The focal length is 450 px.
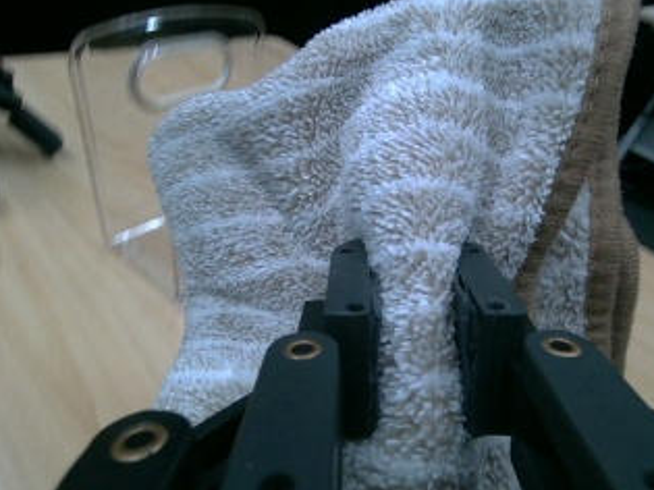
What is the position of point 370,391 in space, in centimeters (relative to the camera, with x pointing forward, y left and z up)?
(7.6, -0.7, -2.5)

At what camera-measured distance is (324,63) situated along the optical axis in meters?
0.12

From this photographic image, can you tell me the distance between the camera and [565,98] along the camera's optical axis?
100mm

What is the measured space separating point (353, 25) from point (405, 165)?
5.0 centimetres

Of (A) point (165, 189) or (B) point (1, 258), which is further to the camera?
(B) point (1, 258)

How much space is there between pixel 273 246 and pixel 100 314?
227 mm

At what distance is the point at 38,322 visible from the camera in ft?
0.93

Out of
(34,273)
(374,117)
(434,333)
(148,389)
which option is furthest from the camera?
(34,273)

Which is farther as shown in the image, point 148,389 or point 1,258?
point 1,258

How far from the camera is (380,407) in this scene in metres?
0.08

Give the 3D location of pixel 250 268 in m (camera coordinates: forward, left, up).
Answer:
(0.109, 0.018, -0.006)

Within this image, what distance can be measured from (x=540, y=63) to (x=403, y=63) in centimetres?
3.4

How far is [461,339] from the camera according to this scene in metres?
0.08

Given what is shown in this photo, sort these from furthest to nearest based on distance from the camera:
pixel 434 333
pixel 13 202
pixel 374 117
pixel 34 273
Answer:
pixel 13 202 > pixel 34 273 > pixel 374 117 > pixel 434 333

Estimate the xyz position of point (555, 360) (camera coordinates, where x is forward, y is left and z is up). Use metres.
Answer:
(0.062, -0.033, -0.017)

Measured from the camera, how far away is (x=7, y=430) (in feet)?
0.77

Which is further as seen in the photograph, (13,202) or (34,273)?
(13,202)

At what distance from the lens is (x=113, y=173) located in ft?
1.32

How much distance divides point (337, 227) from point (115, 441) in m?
0.06

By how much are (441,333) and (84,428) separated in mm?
226

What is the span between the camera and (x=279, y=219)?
0.12 meters

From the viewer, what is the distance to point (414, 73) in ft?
0.34

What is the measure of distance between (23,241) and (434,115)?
0.33 meters
